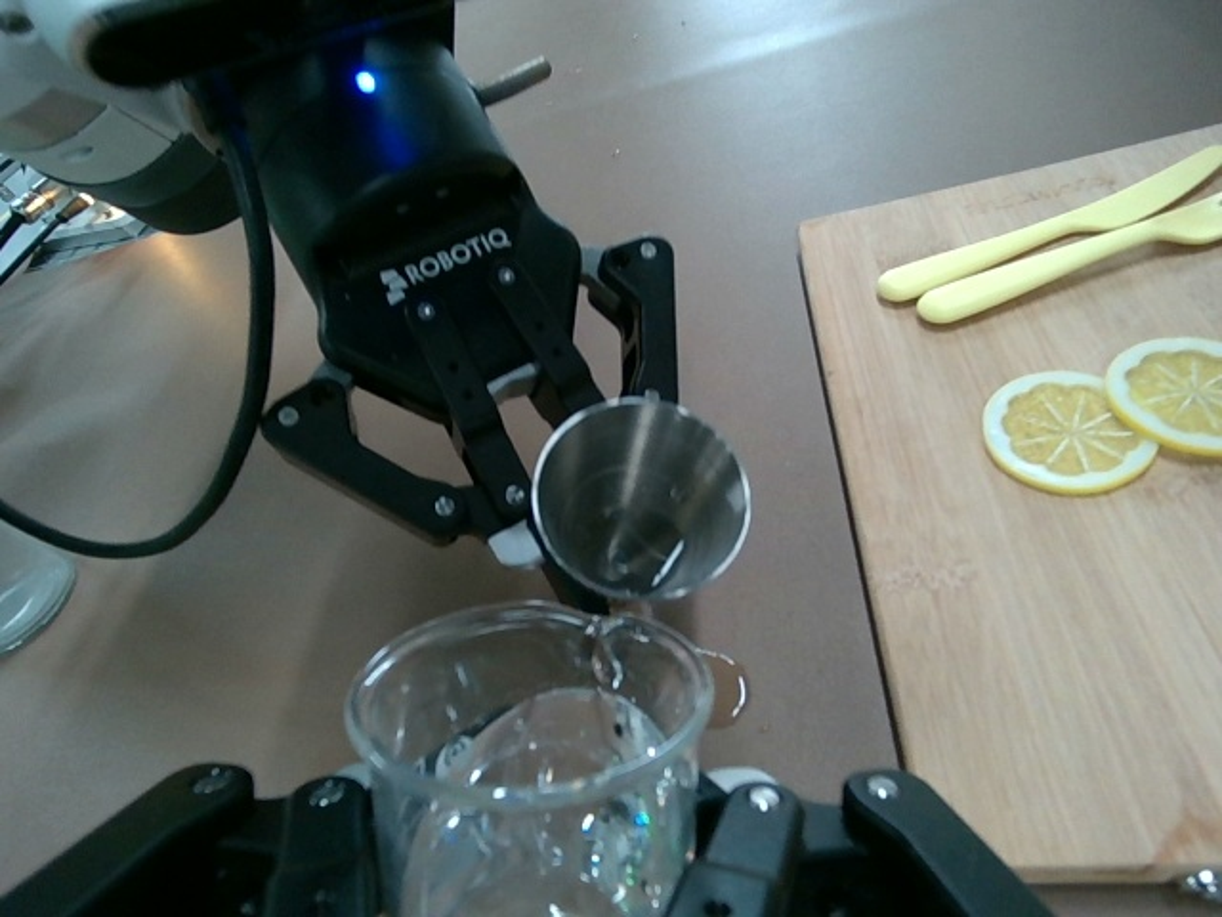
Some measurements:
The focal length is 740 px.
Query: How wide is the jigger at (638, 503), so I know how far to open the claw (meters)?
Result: 0.051 m
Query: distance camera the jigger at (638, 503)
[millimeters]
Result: 188 mm
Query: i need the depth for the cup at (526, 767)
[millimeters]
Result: 133 mm
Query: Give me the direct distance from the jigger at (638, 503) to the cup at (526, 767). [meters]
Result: 0.074 m
